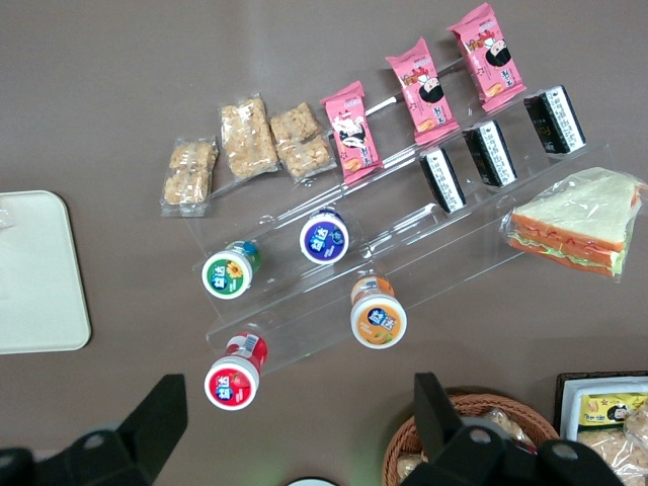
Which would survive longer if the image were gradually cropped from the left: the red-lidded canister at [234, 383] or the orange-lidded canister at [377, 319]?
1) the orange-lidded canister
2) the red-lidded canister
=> 1
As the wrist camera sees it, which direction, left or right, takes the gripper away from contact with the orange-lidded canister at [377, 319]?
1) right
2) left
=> 2
